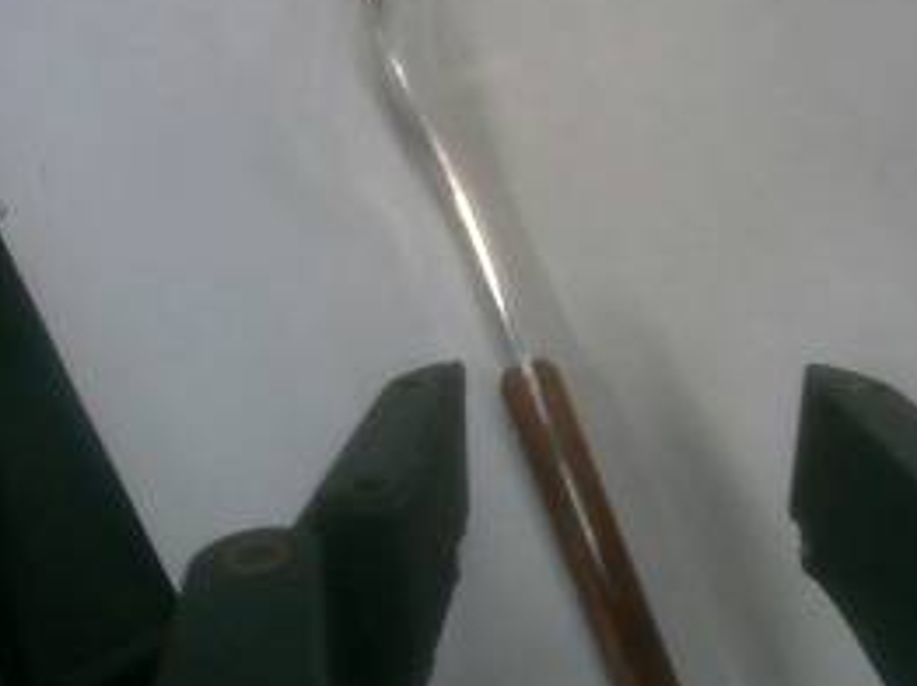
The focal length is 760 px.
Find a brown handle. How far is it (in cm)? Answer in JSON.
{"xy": [638, 666], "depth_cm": 13.8}
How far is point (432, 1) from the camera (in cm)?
14.9
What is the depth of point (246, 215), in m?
0.149
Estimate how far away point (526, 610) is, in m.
0.141
